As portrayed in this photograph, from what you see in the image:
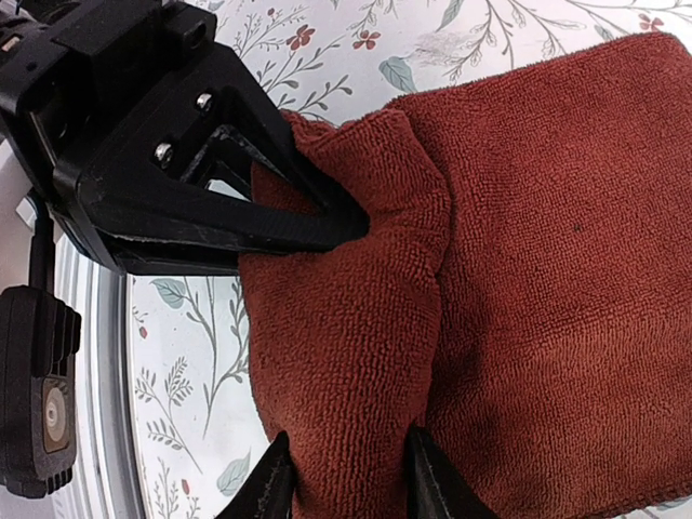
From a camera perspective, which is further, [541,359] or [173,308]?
[173,308]

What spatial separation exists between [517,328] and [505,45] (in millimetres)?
117

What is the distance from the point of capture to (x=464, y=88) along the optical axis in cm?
12.3

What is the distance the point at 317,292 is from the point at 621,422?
95 mm

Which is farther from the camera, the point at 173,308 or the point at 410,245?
the point at 173,308

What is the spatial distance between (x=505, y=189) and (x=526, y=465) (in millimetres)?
85

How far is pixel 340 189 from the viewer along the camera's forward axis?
120 mm

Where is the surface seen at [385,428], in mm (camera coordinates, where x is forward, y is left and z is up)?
(80, -9, -40)

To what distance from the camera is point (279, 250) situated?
107 mm

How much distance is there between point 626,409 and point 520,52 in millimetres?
139

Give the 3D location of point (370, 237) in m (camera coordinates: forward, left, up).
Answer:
(0.110, -0.007, 0.006)

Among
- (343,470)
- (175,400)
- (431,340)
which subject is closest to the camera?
(343,470)

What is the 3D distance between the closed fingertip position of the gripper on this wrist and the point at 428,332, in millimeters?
38

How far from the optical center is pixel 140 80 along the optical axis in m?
0.084

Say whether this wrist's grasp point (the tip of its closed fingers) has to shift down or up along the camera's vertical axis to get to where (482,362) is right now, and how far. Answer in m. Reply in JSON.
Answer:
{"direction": "up", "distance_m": 0.021}

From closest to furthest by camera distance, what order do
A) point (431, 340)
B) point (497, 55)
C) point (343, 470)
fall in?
1. point (343, 470)
2. point (431, 340)
3. point (497, 55)

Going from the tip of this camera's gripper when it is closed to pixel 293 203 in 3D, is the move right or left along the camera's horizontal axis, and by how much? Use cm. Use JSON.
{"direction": "left", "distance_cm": 1.9}

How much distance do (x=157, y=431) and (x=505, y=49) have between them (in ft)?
0.822

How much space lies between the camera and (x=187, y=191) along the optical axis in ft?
0.287

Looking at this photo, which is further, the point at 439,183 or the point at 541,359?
the point at 439,183

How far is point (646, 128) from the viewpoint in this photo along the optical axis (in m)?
0.088

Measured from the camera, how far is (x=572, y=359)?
8.8 centimetres

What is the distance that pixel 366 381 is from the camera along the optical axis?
83 millimetres

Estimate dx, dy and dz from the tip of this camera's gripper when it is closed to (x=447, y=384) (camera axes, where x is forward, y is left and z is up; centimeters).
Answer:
(0.9, -2.8, 1.4)

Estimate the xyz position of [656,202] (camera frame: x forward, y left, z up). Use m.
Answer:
(0.084, -0.094, 0.016)

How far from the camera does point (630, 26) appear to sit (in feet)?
0.349

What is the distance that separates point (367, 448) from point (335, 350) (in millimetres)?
25
